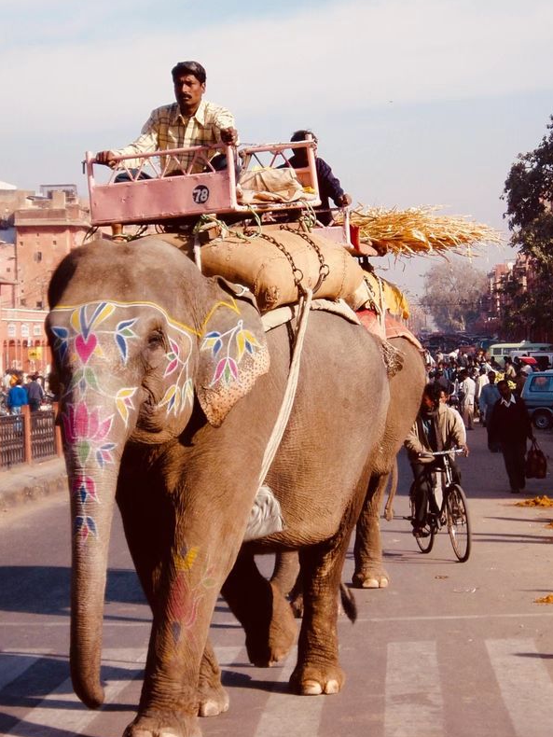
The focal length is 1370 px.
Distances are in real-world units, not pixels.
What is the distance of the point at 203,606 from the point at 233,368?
1.03 m

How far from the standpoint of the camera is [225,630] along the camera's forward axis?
30.4 feet

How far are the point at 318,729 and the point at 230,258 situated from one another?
235 cm

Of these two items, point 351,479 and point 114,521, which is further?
point 114,521

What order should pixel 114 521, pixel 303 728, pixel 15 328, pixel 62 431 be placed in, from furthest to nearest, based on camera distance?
pixel 15 328 > pixel 114 521 > pixel 303 728 > pixel 62 431

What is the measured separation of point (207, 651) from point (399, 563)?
5957mm

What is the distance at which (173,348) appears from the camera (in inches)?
220

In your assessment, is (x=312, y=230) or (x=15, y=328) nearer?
(x=312, y=230)

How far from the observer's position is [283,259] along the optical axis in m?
7.05

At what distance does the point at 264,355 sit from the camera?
613 centimetres

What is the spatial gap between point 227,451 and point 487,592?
16.7 ft

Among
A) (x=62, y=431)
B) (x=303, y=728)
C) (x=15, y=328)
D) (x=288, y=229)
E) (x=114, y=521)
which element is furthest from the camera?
(x=15, y=328)

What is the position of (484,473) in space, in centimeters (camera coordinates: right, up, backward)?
(360, -182, -2377)

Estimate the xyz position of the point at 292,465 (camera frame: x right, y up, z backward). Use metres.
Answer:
(0.08, -0.49, -6.94)

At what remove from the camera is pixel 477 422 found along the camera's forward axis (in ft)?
136

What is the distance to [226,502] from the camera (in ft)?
19.8

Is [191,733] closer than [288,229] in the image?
Yes

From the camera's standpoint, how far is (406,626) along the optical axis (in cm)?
919

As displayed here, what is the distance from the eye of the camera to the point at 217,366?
585 cm

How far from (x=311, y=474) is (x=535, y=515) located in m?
10.3

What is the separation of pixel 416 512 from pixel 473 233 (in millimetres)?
3662

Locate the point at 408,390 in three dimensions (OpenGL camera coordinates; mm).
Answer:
(1076, -178, -11159)

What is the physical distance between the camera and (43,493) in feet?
68.4
